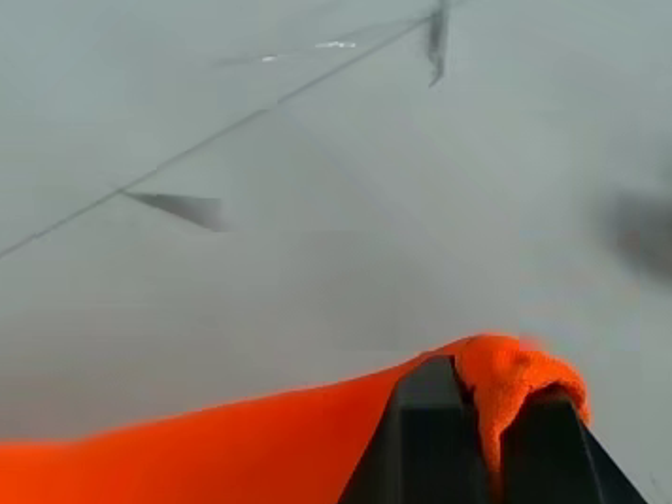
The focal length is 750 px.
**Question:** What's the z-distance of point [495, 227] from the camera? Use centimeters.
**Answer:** Roughly 25.8 cm from the viewpoint.

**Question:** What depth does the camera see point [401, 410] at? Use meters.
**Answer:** Estimated at 0.074 m.

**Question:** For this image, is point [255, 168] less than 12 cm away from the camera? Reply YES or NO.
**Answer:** NO

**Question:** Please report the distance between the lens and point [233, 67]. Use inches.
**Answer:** Somewhere near 10.9 in.

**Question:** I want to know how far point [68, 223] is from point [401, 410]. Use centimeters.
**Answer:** That's roughly 17.8 cm.

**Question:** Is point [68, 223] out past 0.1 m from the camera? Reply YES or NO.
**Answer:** YES

